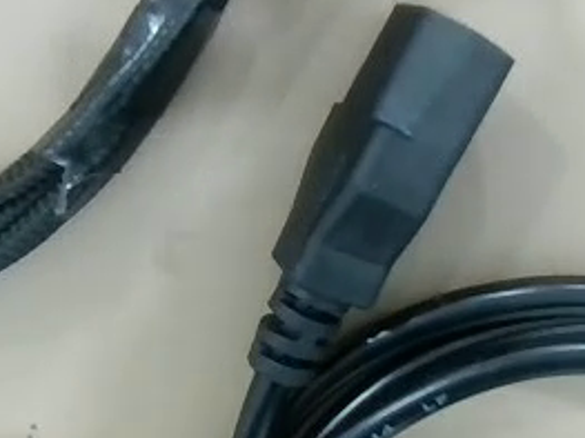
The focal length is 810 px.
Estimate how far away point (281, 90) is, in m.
0.128
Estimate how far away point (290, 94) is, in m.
0.129
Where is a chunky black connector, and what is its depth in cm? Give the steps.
Location: (388, 147)
Opposite edges: (304, 296), (460, 24)
Span in the image = sqrt((460 - 304)**2 + (296 - 24)**2) = 314 px
Physical span ~ 4.6 cm
Distance = focal length * physical span / span in the image = 810 * 4.6 / 314 = 11.9 cm
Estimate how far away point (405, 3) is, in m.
0.123
